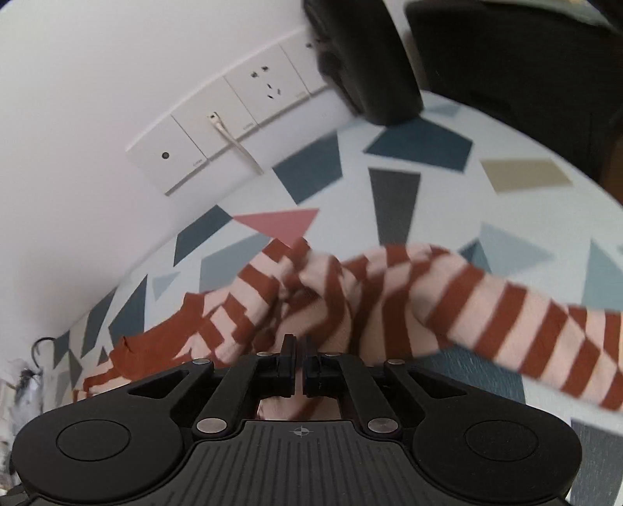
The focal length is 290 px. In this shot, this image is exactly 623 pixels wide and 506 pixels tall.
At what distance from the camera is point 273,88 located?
0.339 meters

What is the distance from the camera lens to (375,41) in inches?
9.61

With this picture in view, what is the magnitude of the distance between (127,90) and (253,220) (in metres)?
0.254

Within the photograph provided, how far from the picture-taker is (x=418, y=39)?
0.928 ft

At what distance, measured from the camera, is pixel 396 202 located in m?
0.253

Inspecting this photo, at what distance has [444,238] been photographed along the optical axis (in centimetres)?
20.7

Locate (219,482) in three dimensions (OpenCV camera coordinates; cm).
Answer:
(-1.4, 3.7, 4.0)

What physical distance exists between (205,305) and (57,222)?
13.08 inches

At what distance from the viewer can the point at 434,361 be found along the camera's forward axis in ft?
0.530

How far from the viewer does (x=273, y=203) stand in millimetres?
346

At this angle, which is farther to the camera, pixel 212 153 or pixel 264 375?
pixel 212 153

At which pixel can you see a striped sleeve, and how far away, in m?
[525,334], 0.125 m

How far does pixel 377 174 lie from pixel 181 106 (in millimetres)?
266

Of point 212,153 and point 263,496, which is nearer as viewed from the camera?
point 263,496

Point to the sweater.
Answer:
[389, 296]

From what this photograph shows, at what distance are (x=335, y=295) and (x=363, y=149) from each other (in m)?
0.225

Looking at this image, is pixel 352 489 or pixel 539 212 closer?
pixel 352 489

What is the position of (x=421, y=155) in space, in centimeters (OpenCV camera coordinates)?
(13.3, -12.2, 27.2)

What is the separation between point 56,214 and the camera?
0.350m
